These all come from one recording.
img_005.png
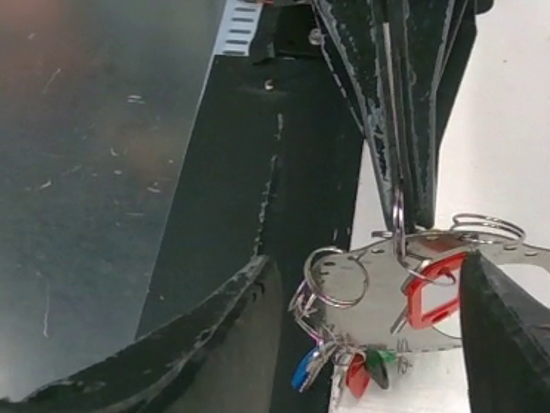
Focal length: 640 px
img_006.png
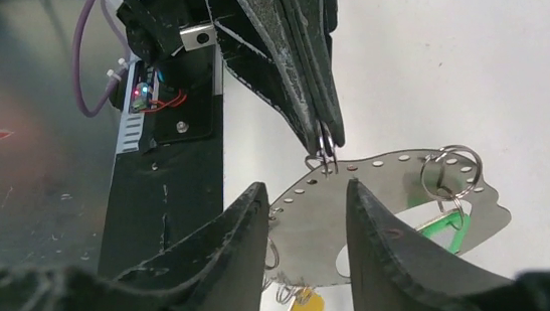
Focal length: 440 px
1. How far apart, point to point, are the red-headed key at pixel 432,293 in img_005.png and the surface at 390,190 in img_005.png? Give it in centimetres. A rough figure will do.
Estimated: 4 cm.
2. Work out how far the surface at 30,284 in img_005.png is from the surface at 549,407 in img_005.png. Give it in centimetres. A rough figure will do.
Somewhere around 43 cm.
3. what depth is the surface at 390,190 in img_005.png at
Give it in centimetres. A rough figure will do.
19 cm or so.
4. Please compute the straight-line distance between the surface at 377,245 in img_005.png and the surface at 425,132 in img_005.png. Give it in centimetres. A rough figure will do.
I'd say 4 cm.
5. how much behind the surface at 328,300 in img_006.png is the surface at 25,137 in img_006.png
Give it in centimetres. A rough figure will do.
About 16 cm further away.
